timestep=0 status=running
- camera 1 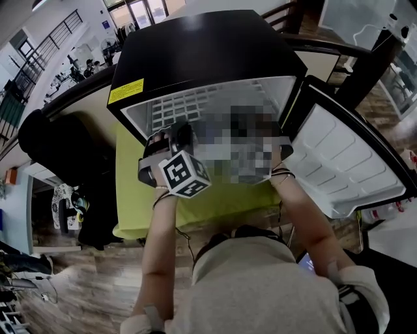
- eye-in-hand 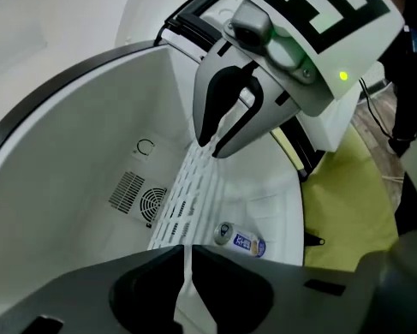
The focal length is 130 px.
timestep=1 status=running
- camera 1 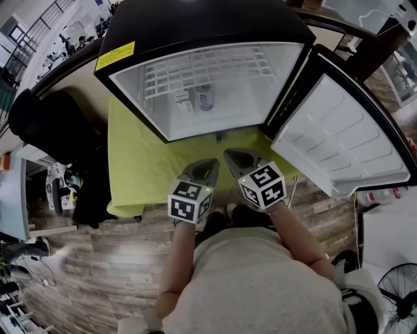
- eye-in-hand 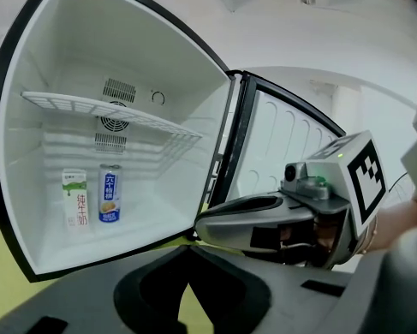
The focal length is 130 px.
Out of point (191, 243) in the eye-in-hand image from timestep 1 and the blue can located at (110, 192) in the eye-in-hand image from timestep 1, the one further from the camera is point (191, 243) in the eye-in-hand image from timestep 1.
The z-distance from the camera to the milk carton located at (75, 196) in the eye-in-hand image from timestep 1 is 170 mm.
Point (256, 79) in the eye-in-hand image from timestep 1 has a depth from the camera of 285 mm.
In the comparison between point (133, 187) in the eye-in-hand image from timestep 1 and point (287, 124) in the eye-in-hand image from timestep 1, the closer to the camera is point (287, 124) in the eye-in-hand image from timestep 1.
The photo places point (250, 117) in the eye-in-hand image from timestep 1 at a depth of 301 mm.
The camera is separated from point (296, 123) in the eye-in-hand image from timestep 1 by 325 mm.
